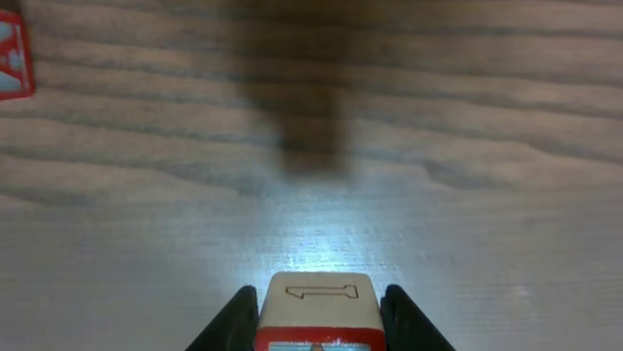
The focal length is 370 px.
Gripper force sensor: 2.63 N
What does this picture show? A black gripper holds a pale block with a red-edged face above a brown wood-grain surface, and part of another red-edged object shows at the upper left.
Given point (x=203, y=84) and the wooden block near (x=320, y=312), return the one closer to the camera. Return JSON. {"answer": "wooden block near (x=320, y=312)"}
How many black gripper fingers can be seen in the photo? Two black gripper fingers can be seen.
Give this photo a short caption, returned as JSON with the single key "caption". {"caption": "Gripper holding a small block over a wood-grain surface"}
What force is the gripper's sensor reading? The gripper force sensor reads 2.63 N.
